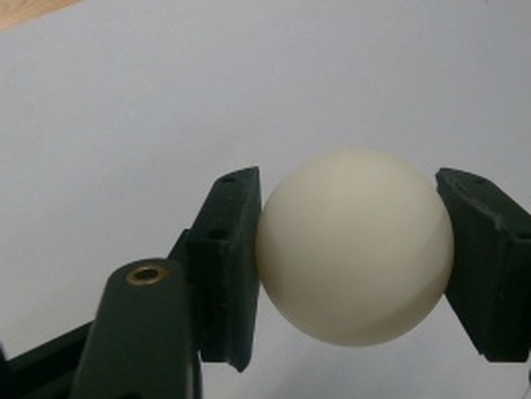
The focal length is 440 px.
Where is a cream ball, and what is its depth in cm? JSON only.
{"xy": [355, 246], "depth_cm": 8.8}
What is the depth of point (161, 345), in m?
0.061
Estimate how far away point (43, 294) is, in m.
0.158
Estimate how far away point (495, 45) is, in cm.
28.6
